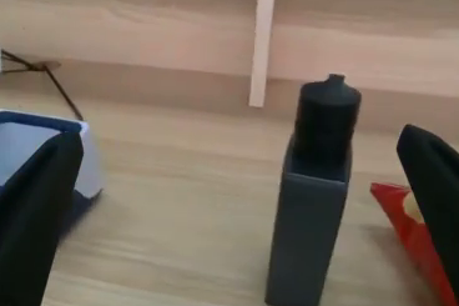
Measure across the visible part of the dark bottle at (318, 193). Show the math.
Real size ~ 3.2 cm
Edge pixels: (280, 188), (345, 198)
Size in pixels = sqrt((345 - 280)**2 + (198 - 188)**2) = 66 px
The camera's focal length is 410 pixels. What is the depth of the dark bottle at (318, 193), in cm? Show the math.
Depth = focal length * real size / size in pixels = 410 * 3.2 / 66 = 19.9 cm
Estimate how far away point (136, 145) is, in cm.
43.5
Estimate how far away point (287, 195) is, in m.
0.209
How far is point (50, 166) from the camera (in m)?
0.099
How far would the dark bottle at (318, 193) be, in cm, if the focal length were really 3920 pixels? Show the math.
Depth = focal length * real size / size in pixels = 3920 * 3.2 / 66 = 190.1 cm
